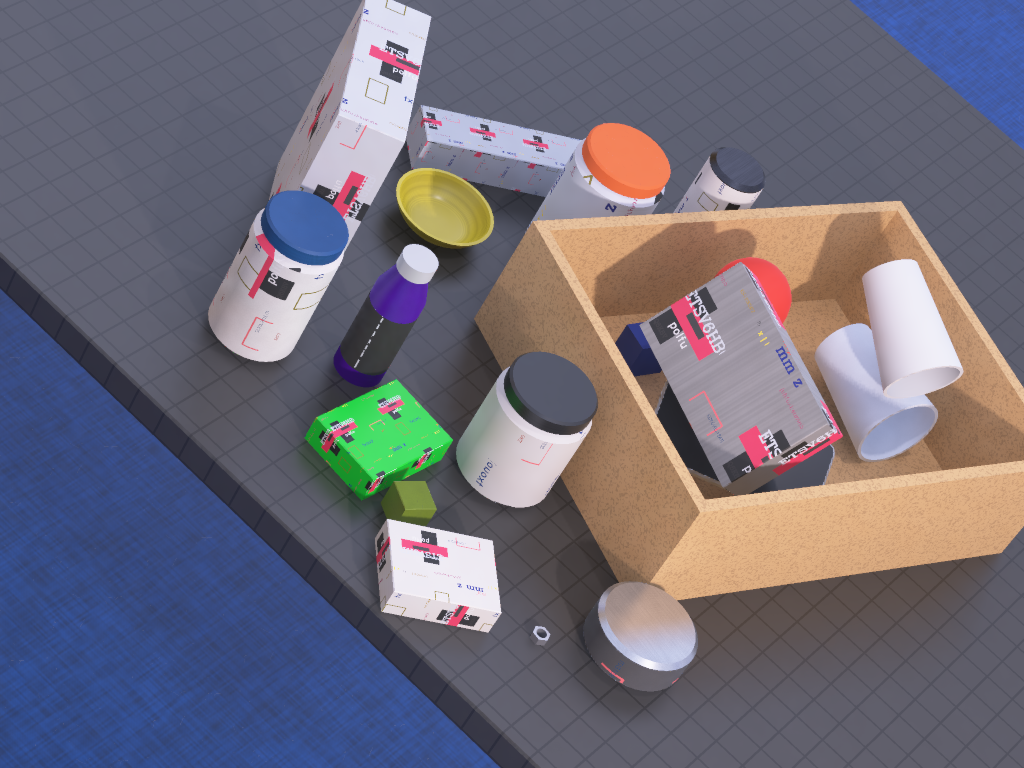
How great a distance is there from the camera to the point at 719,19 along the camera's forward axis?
9.970 ft

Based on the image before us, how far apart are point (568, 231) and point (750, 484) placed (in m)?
0.254

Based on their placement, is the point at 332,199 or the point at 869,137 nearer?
the point at 332,199

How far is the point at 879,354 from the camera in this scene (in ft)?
8.557

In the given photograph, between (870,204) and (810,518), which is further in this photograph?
(870,204)

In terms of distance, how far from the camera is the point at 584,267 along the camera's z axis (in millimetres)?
2589

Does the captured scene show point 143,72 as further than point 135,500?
No

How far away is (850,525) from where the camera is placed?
8.224 feet

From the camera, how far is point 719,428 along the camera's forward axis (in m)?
2.483

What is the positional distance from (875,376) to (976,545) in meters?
0.166

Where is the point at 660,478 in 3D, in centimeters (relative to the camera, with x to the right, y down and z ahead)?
(11.4, 7.3, 240.9)

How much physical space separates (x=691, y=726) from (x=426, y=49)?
73.5cm

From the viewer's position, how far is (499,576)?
2.412 metres

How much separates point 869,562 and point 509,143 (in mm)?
482

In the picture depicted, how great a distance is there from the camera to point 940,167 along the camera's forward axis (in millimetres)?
3029

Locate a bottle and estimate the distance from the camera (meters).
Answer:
(386, 318), 2.435 meters

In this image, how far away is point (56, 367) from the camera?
3635 millimetres

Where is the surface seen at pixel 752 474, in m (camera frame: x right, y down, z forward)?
(0.190, 0.071, 2.469)

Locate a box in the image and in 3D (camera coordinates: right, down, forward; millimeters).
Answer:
[378, 439], at (-103, 43, 2417)
